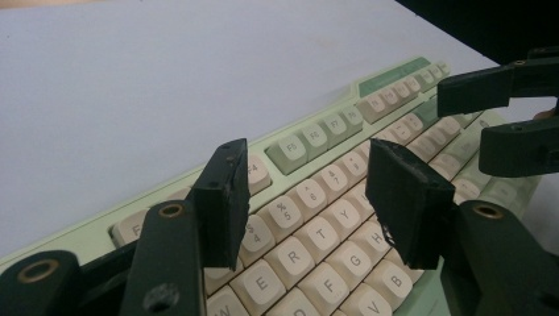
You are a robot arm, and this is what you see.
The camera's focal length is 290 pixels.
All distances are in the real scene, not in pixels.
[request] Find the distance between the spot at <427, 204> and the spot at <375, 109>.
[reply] 14.3 cm
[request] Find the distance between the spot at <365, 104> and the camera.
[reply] 20.6 cm
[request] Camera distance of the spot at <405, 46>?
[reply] 38.0 cm
